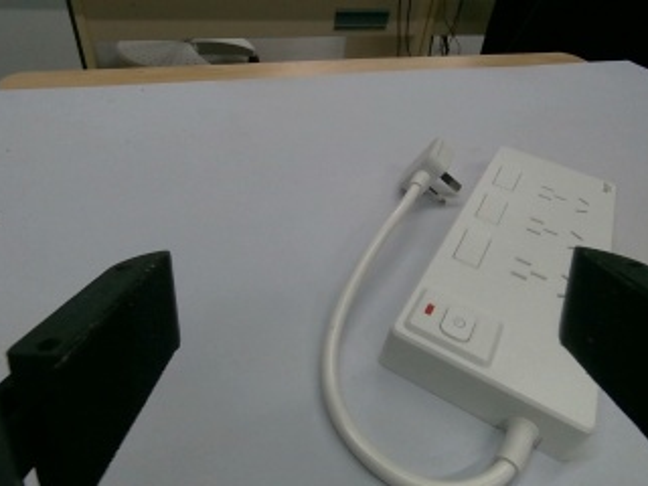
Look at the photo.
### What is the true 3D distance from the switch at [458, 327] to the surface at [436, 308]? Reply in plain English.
The segment joining the switch at [458, 327] and the surface at [436, 308] has a length of 1.3 centimeters.

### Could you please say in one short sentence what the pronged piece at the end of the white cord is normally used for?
It is inserted into a wall socket to draw electricity.

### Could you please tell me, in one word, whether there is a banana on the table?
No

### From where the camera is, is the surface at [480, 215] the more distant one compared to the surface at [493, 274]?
Yep.

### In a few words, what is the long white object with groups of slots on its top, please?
A power strip

